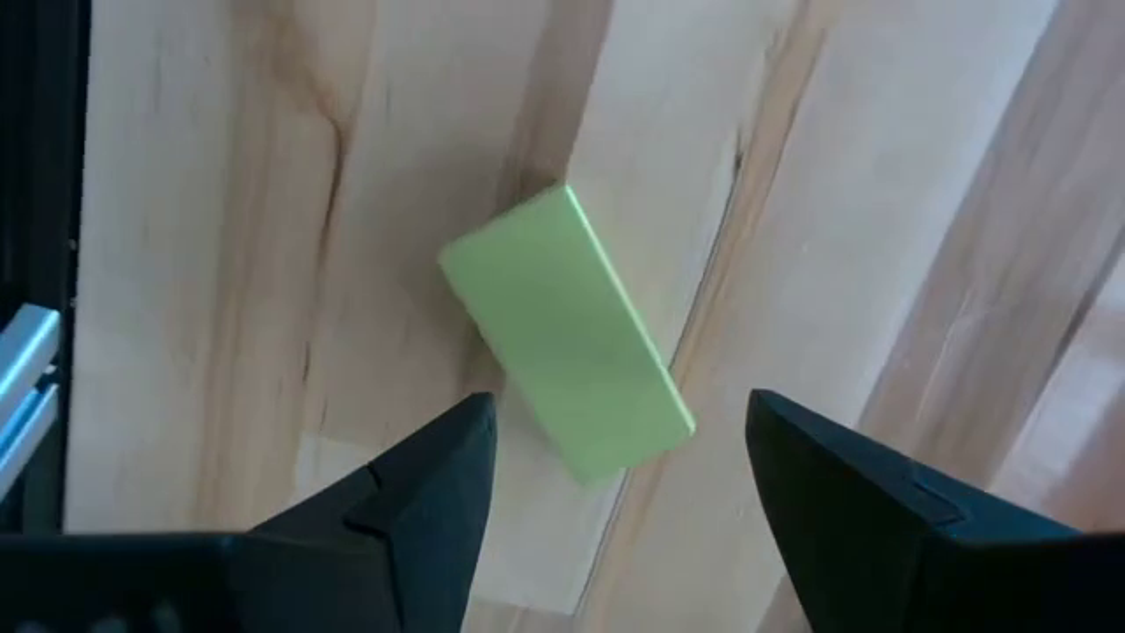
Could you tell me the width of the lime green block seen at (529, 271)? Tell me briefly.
It measures about 2.9 cm.
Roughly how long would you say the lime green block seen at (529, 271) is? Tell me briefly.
6.0 cm or so.
